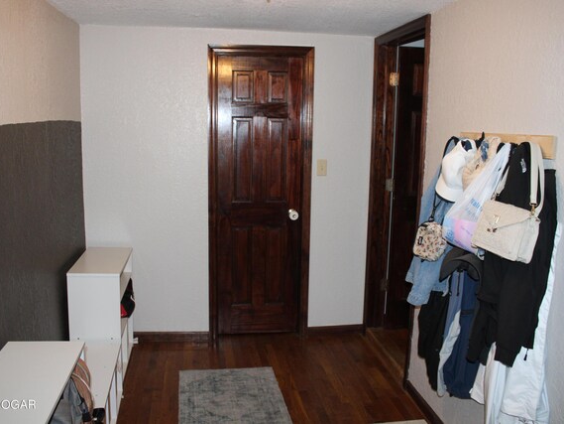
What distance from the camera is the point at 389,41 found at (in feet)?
11.8

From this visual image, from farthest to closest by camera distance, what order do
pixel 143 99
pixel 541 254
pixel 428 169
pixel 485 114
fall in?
1. pixel 143 99
2. pixel 428 169
3. pixel 485 114
4. pixel 541 254

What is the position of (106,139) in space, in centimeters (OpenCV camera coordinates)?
(-119, -49, 370)

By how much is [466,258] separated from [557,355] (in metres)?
0.47

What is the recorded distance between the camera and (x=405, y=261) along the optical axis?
4139 millimetres

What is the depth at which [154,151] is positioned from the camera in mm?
3750

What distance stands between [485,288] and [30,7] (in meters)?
2.38

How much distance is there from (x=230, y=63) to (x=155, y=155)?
2.68 ft

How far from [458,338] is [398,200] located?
1820 millimetres

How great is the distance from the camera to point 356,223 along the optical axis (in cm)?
405

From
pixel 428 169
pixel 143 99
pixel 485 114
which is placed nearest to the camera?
pixel 485 114

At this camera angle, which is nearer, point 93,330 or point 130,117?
point 93,330

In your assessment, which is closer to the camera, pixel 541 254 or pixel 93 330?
pixel 541 254

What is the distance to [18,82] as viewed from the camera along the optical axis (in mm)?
2422

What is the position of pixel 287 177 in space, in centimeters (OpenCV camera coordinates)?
(4, -25, 393)

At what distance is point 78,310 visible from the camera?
9.91ft

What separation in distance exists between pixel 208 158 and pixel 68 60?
3.51ft

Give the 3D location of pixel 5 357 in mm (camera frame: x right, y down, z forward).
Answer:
(-1046, 551, 2064)

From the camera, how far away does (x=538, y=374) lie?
2.03 m

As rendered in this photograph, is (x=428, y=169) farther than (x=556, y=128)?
Yes

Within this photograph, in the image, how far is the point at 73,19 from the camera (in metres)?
3.37

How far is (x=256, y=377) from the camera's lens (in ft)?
11.2

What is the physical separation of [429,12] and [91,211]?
2.48 m
